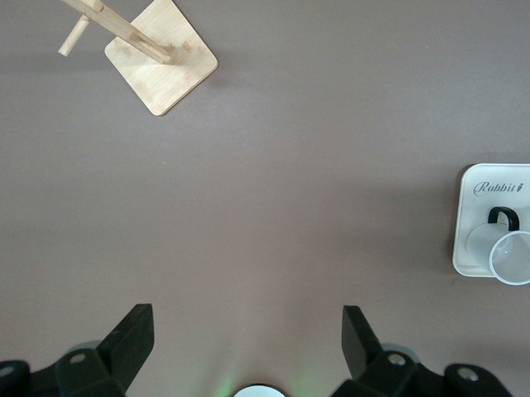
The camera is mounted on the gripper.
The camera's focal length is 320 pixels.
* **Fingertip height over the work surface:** 0.477m
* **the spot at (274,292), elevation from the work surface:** 0.000m
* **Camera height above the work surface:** 0.628m
